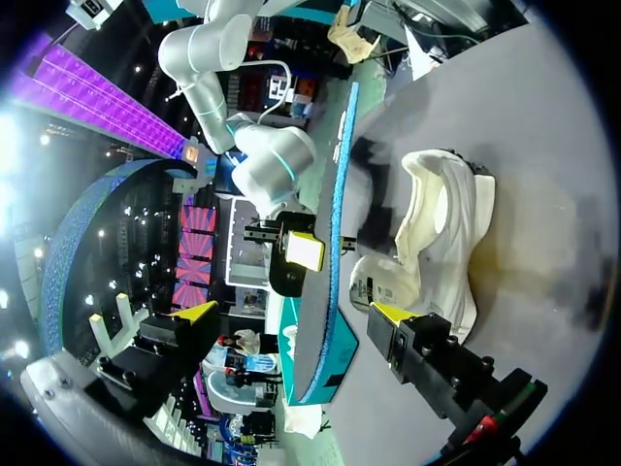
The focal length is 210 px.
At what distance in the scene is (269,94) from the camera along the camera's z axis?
4.892m

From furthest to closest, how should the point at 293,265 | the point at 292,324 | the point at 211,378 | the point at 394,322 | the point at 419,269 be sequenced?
the point at 211,378 → the point at 292,324 → the point at 293,265 → the point at 419,269 → the point at 394,322

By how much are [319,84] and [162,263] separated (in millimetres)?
7457

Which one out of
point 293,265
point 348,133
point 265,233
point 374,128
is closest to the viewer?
point 348,133

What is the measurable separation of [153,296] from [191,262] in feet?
6.252

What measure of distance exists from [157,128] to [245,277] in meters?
5.759

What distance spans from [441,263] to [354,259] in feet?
1.272

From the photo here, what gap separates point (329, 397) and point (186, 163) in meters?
7.016

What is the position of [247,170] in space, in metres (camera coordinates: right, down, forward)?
(-0.105, -0.117, 0.369)

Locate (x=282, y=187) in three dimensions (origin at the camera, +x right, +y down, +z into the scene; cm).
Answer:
(-3.9, -8.5, 38.8)

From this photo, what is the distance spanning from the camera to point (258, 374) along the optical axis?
4487 millimetres

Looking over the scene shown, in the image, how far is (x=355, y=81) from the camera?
95.08 inches

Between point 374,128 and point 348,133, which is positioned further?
point 374,128

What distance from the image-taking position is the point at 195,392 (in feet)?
16.202

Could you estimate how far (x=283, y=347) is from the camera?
73.9 centimetres

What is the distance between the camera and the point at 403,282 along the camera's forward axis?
21.1 cm

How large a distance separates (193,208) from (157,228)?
1447 mm

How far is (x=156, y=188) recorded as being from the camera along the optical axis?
200.57 inches

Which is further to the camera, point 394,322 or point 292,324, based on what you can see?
point 292,324

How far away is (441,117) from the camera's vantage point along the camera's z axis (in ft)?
0.829

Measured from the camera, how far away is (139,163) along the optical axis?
12.405 feet

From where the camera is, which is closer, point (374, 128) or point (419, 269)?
point (419, 269)

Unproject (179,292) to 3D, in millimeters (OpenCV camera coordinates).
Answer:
(-4545, 2233, 6382)
